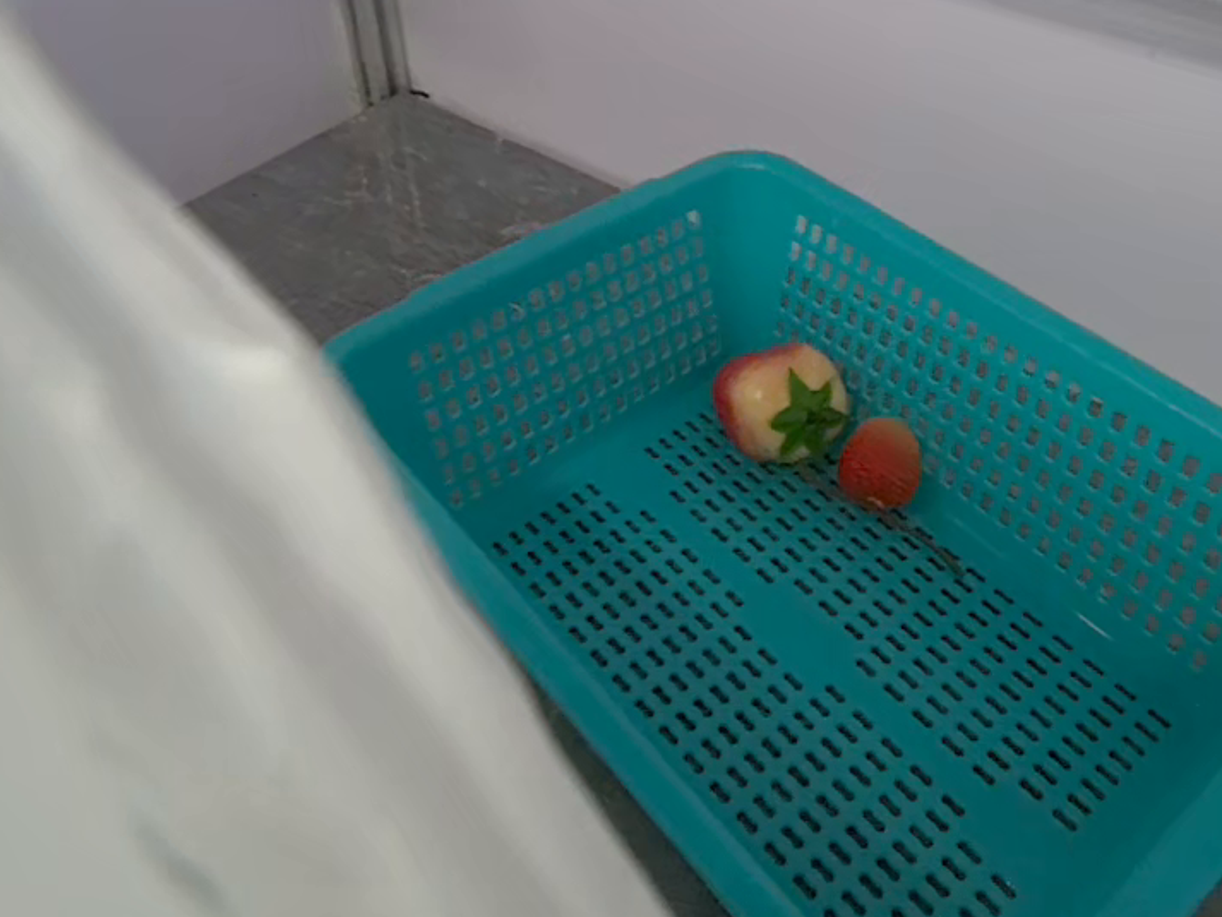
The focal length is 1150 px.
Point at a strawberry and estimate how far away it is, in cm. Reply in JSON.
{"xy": [782, 395], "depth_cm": 53.7}
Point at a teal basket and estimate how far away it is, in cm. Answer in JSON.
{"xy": [964, 724], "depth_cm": 46.0}
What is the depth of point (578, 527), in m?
0.54
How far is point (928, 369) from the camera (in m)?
0.53
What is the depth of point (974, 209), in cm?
63.2
